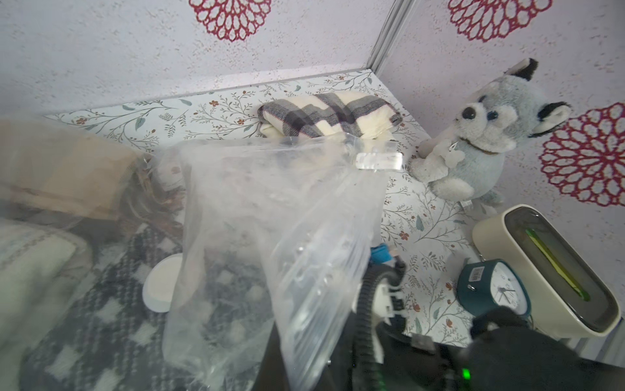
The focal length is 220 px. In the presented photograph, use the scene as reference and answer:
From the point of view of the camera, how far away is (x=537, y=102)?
1.066ft

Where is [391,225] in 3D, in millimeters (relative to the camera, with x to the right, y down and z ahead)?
(169, 55, 400)

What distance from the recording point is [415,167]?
0.475m

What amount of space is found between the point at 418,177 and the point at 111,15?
0.620m

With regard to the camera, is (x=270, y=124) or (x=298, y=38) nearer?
(x=270, y=124)

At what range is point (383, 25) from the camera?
0.622 meters

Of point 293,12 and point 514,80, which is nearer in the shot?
point 514,80

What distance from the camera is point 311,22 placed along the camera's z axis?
518 millimetres

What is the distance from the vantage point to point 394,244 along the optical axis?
0.382 meters

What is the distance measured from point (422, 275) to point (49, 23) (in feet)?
2.259

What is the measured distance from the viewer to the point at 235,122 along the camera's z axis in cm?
45.5

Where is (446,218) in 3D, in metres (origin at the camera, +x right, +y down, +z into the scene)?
(0.295, 0.046, 0.435)

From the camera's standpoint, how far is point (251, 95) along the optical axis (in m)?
0.504

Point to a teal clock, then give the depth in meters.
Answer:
(497,287), 0.327 meters

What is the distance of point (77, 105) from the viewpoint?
41.2 centimetres

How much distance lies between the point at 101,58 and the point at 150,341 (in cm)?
44.0

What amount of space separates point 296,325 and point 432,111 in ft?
2.322

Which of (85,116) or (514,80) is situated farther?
(85,116)
